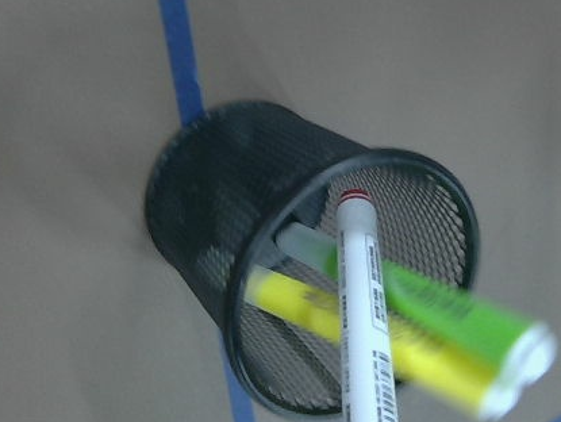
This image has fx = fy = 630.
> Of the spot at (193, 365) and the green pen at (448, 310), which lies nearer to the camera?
The nearer one is the green pen at (448, 310).
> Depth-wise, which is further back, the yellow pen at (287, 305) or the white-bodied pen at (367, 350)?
It's the yellow pen.
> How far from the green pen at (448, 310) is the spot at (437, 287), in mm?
roughly 11 millimeters
